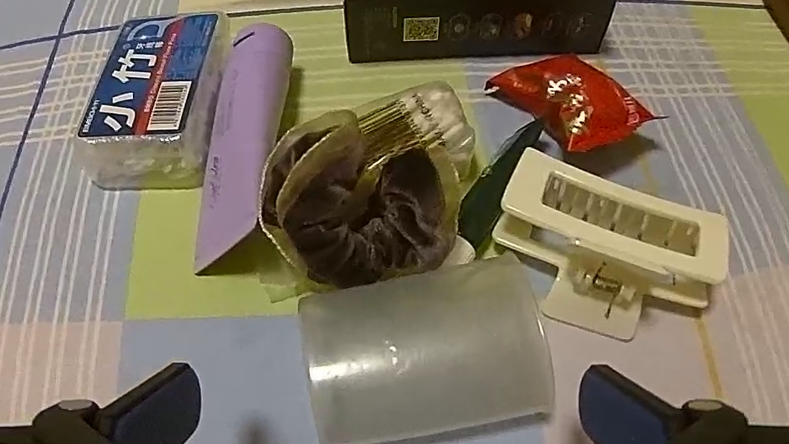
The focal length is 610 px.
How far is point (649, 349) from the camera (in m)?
0.209
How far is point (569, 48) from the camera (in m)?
0.287
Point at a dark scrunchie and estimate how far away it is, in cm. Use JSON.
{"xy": [362, 216], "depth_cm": 19.5}
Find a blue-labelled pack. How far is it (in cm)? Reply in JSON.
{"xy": [153, 93], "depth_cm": 23.6}
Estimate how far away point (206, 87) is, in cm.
24.4
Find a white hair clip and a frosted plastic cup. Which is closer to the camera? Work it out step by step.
White hair clip: pixel (615, 234), depth ≈ 20.4 cm
Frosted plastic cup: pixel (426, 356), depth ≈ 17.9 cm
Comparison: 17.9 < 20.4
Answer: frosted plastic cup
